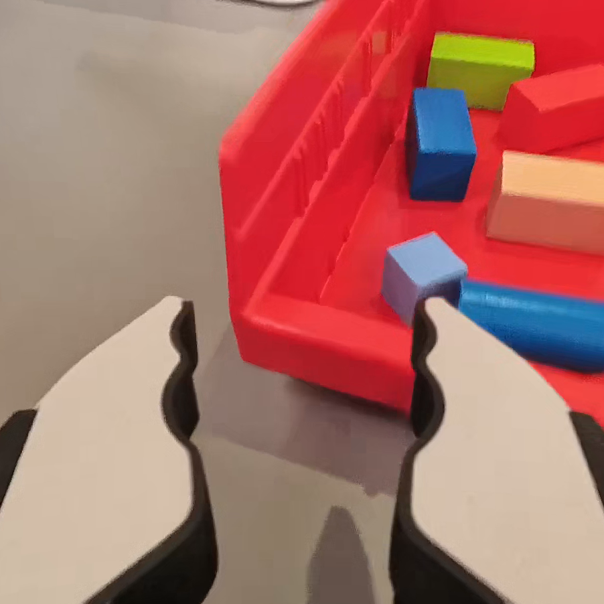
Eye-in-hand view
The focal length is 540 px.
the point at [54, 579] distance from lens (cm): 6.3
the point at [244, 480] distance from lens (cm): 19.3
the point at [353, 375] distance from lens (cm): 17.5
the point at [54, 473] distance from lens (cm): 7.7
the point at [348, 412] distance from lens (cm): 21.2
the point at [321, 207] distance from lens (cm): 22.6
